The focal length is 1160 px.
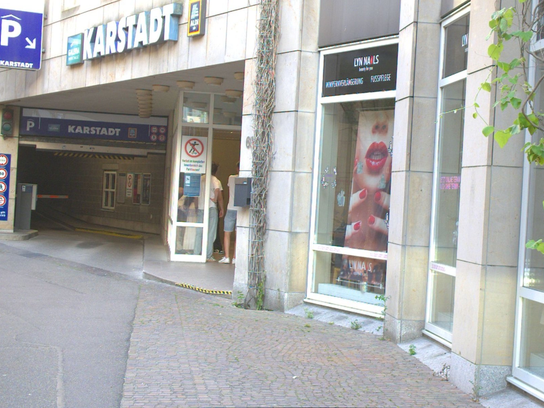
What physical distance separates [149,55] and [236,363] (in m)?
10.0

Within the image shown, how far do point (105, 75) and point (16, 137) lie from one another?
7776 mm

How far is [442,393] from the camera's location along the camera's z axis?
9095mm

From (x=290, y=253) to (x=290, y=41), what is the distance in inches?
105

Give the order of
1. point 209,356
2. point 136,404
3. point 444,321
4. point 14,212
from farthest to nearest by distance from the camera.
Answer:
1. point 14,212
2. point 444,321
3. point 209,356
4. point 136,404

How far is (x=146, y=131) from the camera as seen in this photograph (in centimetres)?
2879

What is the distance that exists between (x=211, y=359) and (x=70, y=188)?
3011 centimetres

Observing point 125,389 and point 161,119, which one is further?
point 161,119

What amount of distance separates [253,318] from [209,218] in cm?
803

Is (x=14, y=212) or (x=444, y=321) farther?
(x=14, y=212)

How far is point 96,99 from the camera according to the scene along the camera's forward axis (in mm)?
24373

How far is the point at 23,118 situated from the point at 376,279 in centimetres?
1670

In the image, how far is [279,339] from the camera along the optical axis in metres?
11.9

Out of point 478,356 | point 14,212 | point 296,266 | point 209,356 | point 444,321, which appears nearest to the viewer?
point 478,356

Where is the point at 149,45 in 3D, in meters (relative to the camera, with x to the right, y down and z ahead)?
(-1.99, -2.55, 18.95)

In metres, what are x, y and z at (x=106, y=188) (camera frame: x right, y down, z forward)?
(-5.16, -0.48, 36.37)

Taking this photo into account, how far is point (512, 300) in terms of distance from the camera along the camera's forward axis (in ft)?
28.6

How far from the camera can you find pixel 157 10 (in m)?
19.1

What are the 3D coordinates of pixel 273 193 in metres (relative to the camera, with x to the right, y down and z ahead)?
(0.03, -0.13, 14.90)

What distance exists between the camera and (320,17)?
1444 centimetres

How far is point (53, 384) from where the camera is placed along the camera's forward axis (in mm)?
9012

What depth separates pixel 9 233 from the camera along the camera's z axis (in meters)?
27.8
